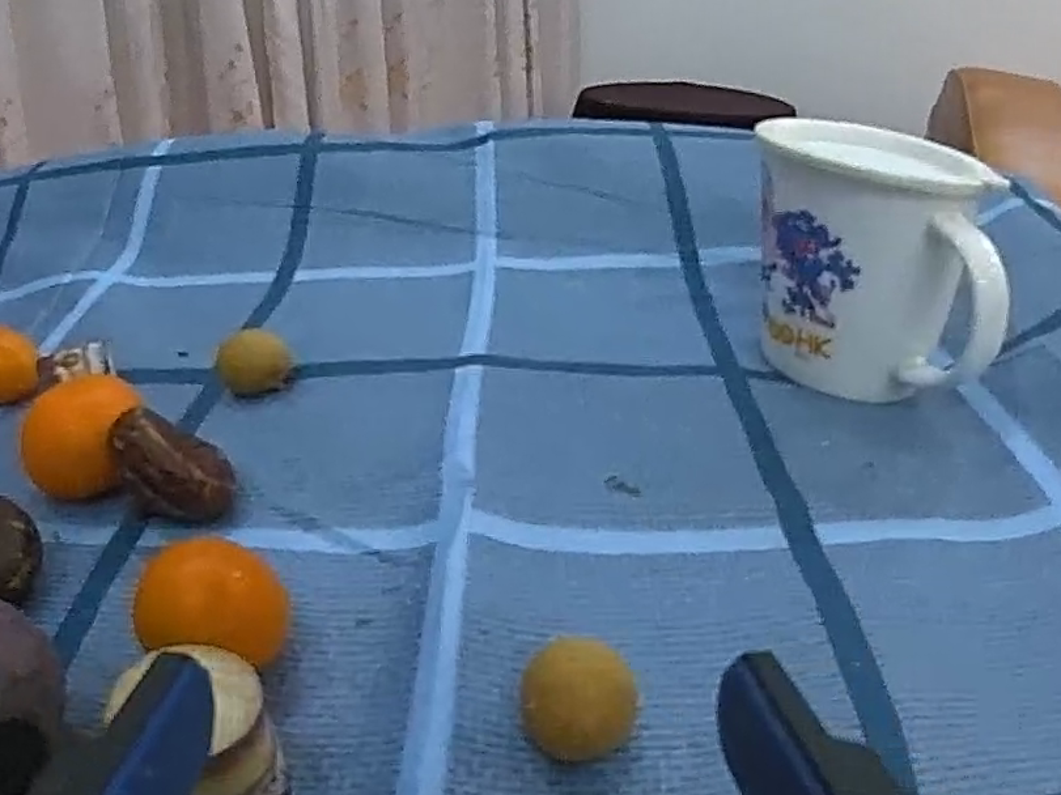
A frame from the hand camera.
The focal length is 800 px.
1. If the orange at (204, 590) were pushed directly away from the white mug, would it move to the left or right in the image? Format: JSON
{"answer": "left"}
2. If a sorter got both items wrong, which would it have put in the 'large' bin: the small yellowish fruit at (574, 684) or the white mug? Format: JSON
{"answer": "the small yellowish fruit"}
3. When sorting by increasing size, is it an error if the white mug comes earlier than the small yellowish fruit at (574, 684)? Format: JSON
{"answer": "yes"}
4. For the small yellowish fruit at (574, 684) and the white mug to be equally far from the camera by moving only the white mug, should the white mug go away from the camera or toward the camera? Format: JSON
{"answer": "toward the camera"}
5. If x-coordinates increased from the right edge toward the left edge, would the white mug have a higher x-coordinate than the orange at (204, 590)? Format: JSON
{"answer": "no"}
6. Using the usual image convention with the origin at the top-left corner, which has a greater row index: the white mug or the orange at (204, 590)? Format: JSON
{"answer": "the orange"}
